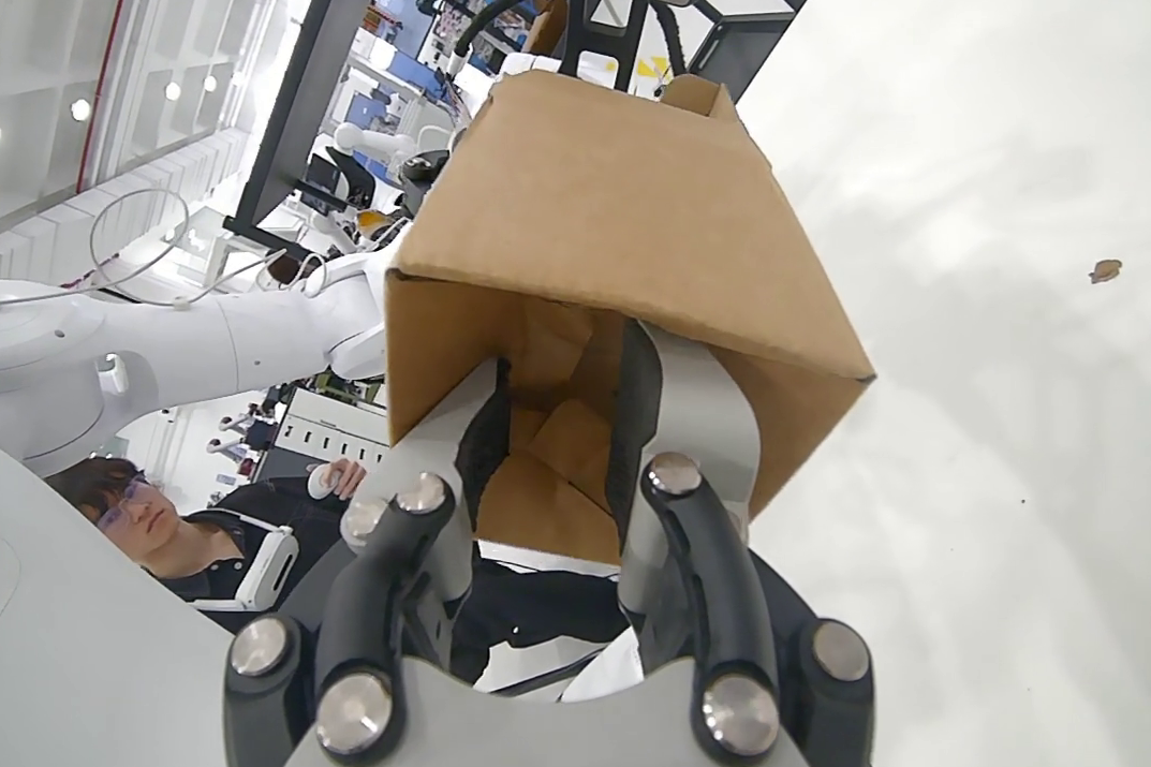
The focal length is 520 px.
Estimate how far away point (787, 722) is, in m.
0.063
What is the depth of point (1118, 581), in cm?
19.3
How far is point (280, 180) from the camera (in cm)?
84.5
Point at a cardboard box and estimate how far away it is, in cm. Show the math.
Position in the image: (579, 208)
Opposite edges: (390, 414), (794, 215)
Span in pixels = sqrt((794 - 390)**2 + (414 - 215)**2) = 450 px
Actual span ~ 10.3 cm
Depth = focal length * actual span / span in pixels = 520 * 10.3 / 450 = 11.9 cm
